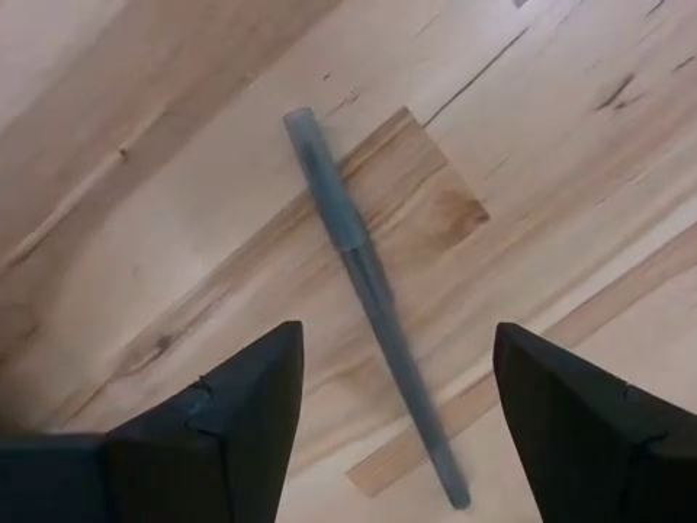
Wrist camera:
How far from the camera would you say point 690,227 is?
about 14.5 centimetres
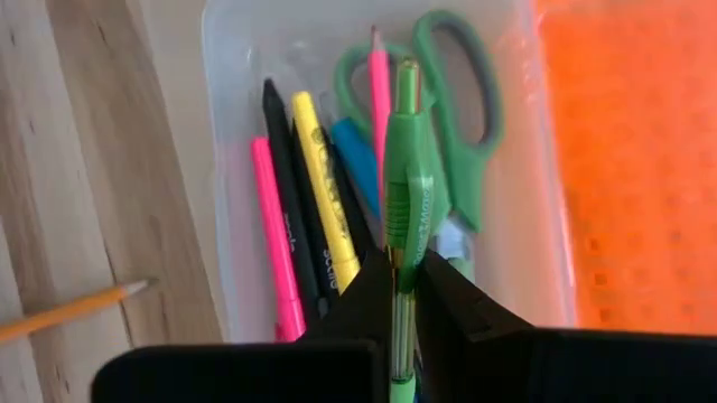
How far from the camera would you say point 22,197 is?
about 17.1 centimetres
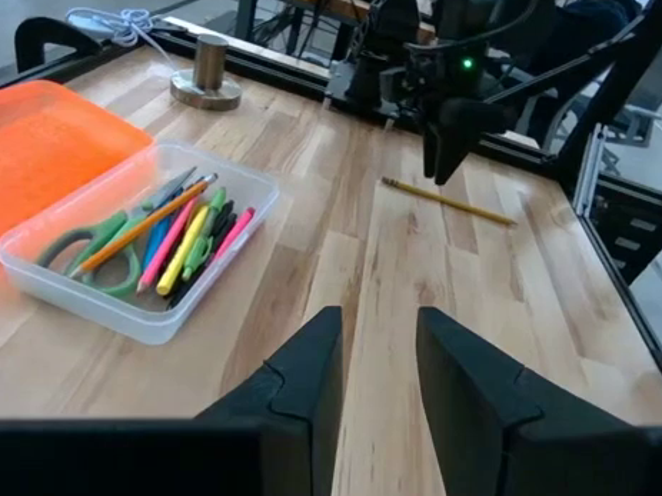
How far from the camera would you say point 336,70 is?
about 79.9 centimetres
